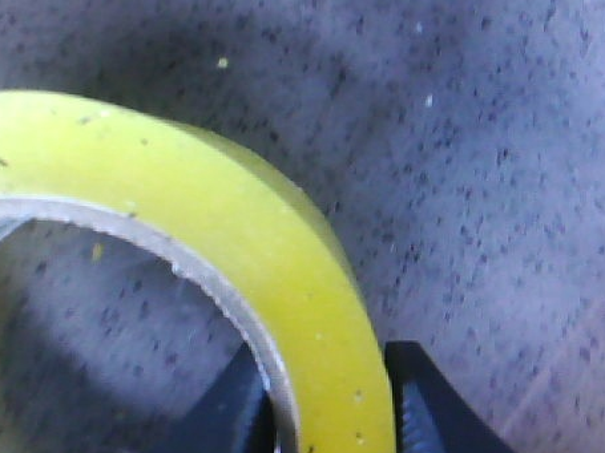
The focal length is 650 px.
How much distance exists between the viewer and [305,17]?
177 mm

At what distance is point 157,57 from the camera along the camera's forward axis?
0.176m

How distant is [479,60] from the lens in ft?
0.604

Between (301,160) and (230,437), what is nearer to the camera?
(230,437)

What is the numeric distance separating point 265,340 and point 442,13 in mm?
122

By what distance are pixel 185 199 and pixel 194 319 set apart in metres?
0.086

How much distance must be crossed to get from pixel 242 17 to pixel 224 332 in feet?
0.276

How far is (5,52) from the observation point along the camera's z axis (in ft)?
0.571

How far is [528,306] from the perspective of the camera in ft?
0.585

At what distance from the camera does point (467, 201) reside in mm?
181

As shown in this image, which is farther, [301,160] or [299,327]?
[301,160]

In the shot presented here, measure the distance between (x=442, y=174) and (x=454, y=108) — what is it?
19mm

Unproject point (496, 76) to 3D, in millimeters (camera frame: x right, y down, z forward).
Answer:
(55, -42, 183)

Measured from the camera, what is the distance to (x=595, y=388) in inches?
7.04

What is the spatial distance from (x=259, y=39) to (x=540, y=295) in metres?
0.104

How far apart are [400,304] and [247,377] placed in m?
0.087

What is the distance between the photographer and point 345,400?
0.096 m

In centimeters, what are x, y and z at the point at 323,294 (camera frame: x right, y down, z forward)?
(0.3, 1.0, 9.4)

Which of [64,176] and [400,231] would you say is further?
[400,231]

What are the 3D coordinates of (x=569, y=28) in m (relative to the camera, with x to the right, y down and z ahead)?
(0.074, -0.055, 0.179)

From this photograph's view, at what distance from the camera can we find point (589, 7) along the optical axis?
17.9 cm
